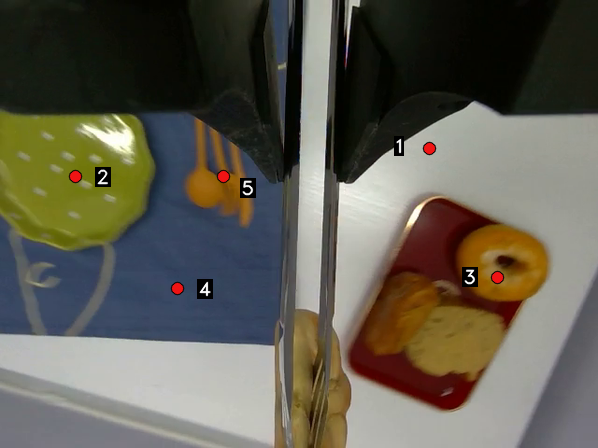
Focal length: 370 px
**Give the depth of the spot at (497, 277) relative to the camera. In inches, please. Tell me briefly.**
15.7 in from the camera.

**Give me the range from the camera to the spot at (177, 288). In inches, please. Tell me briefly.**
Roughly 17.3 in.

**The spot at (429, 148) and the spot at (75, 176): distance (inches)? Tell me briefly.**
Estimated: 16.0 in.

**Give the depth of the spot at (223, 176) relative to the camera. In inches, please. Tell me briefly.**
Close to 16.3 in.

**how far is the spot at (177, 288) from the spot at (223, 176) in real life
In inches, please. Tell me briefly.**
Somewhere around 5.8 in.

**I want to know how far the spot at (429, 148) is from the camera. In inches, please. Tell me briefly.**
16.4 in or so.

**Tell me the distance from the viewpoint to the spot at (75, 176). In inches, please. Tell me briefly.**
16.4 in.

